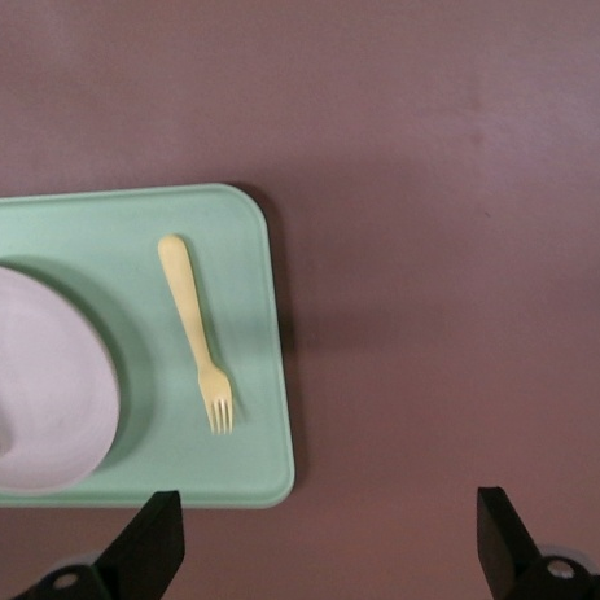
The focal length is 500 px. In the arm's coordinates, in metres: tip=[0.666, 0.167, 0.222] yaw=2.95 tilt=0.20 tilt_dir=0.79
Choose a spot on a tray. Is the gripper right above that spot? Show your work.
Tray: pixel (88, 245)
Spot straight below the gripper: (379, 309)
Error right in the picture: about -0.221 m
Error up in the picture: about 0.048 m
Picture right, in the arm's axes = (cos(yaw), sin(yaw)) = (cos(2.95), sin(2.95)) = (-0.982, 0.190)
Picture up, in the arm's axes = (-sin(yaw), cos(yaw)) = (-0.190, -0.982)
Move = error right * picture right + error up * picture up = -0.221 * (-0.982, 0.190) + 0.048 * (-0.190, -0.982) = (0.208, -0.089) m
New position = tip + move = (0.666, 0.167) + (0.208, -0.089) = (0.874, 0.078) m
Distance to move = sqrt(0.208^2 + (-0.089)^2) = 0.226 m
Lined up (within 0.02 m)? 0.226 >= 0.02, so no
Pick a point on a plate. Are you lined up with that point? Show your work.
Plate: pixel (42, 385)
Spot straight below the gripper: (379, 309)
Error right in the picture: about -0.283 m
Error up in the picture: about -0.069 m
Picture right, in the arm's axes = (cos(yaw), sin(yaw)) = (cos(2.95), sin(2.95)) = (-0.982, 0.190)
Picture up, in the arm's axes = (-sin(yaw), cos(yaw)) = (-0.190, -0.982)
Move = error right * picture right + error up * picture up = -0.283 * (-0.982, 0.190) + (-0.069) * (-0.190, -0.982) = (0.291, 0.014) m
New position = tip + move = (0.666, 0.167) + (0.291, 0.014) = (0.957, 0.181) m
Distance to move = sqrt(0.291^2 + 0.014^2) = 0.291 m
Lined up (within 0.02 m)? 0.291 >= 0.02, so no
